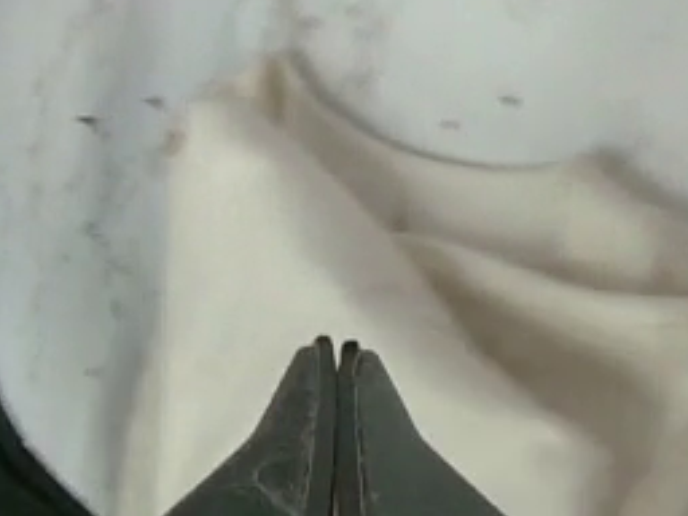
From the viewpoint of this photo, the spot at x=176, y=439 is 31.7 cm away.
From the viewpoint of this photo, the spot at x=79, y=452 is 48.3 cm away.
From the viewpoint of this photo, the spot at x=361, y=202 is 30.3 cm away.
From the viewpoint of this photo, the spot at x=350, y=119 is 32.1 cm away.
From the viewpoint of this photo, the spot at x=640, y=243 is 23.5 cm away.
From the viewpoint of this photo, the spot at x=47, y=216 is 51.5 cm away.
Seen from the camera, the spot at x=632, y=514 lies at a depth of 23.7 cm.
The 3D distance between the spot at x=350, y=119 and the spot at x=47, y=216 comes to 24.4 cm.
